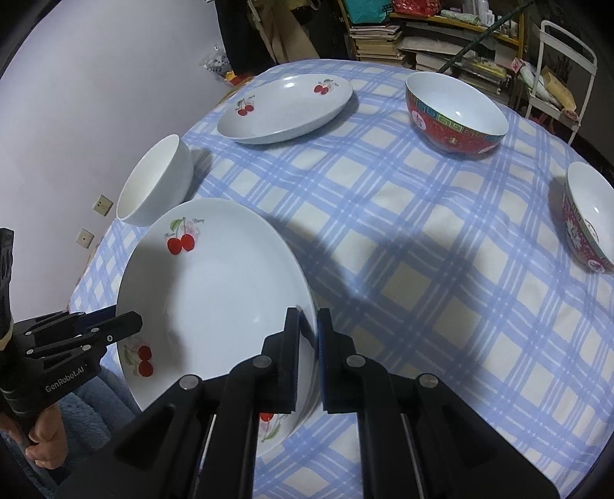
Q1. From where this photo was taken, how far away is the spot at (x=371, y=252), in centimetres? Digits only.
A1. 17.8

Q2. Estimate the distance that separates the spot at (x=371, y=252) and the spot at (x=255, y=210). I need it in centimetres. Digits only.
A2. 12.3

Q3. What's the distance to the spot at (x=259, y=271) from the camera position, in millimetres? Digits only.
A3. 153

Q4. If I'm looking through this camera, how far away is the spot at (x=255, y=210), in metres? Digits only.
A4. 0.231

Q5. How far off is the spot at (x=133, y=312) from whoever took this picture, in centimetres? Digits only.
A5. 15.6

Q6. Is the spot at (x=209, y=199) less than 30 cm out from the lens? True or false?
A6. true

